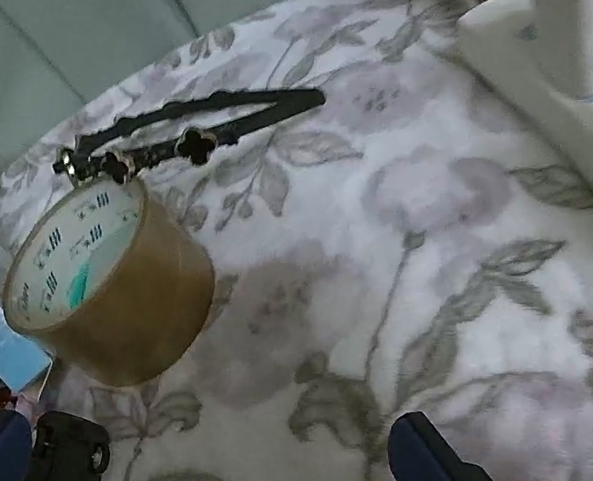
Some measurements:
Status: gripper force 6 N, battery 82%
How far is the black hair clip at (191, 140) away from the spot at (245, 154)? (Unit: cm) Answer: 7.1
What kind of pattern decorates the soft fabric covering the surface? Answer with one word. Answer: Floral
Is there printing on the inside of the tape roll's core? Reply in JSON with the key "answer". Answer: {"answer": "yes"}
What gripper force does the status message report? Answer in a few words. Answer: 6 N
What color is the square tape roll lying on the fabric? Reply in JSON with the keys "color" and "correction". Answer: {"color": "brown", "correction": "The tape roll is round, not square."}
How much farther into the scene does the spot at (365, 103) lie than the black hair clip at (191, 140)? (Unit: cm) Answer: 5.3
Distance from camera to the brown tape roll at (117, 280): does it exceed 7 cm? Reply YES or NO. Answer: YES
